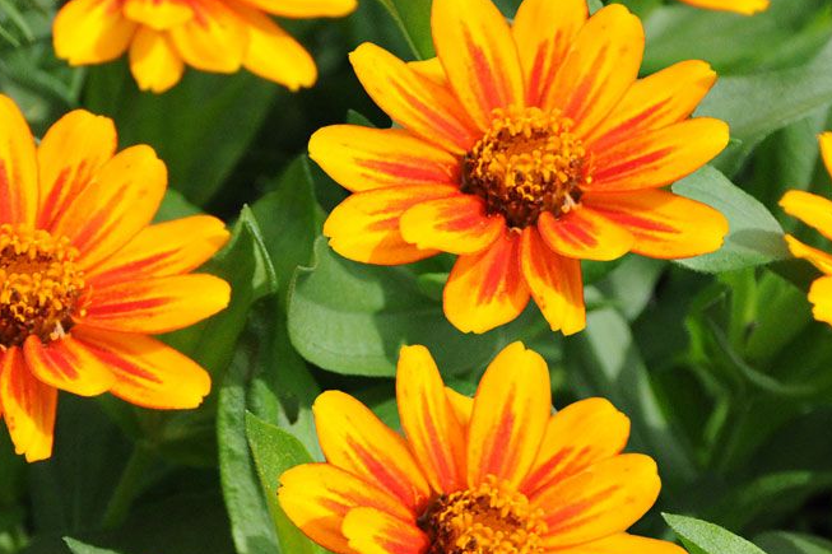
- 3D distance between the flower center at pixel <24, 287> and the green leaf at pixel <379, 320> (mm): 58
